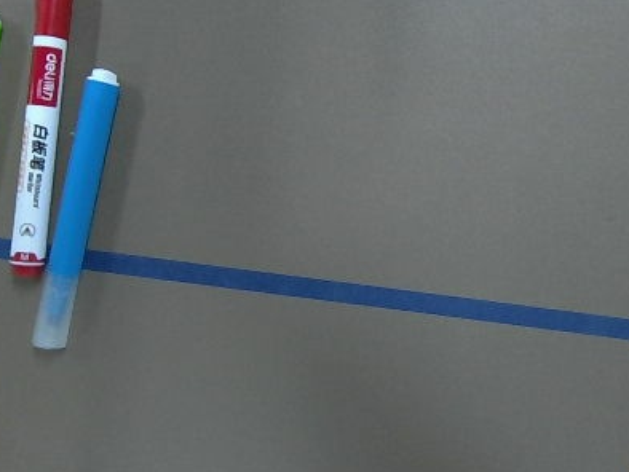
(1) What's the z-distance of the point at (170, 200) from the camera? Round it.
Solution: about 36 cm
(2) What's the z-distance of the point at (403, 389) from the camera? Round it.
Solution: about 36 cm
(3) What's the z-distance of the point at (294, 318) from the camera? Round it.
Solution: about 36 cm
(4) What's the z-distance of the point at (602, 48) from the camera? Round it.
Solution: about 34 cm
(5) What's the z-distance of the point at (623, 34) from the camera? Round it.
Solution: about 34 cm
